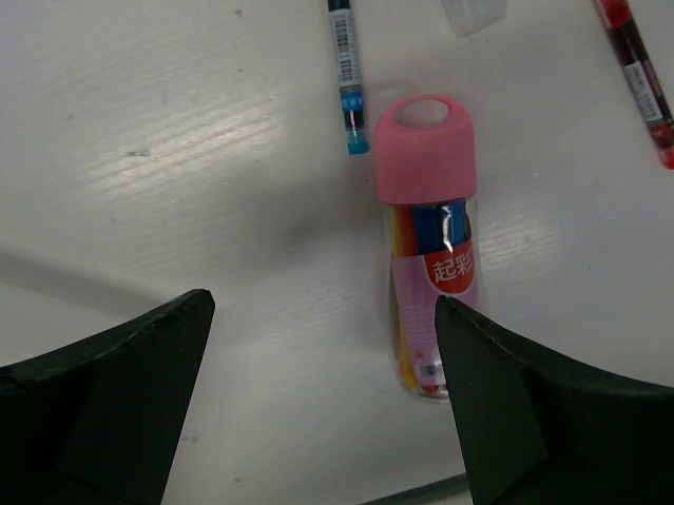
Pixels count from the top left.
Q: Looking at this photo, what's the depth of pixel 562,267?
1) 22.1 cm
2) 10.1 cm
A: 1) 22.1 cm
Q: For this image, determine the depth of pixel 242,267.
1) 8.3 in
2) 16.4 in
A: 1) 8.3 in
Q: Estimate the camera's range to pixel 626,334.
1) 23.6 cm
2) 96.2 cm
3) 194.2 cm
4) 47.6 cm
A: 1) 23.6 cm
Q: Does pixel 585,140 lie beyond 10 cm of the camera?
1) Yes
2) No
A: 1) Yes
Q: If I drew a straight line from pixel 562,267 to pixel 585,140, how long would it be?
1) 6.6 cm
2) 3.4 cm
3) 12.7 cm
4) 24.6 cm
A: 1) 6.6 cm
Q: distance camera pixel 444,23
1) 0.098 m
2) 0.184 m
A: 2) 0.184 m
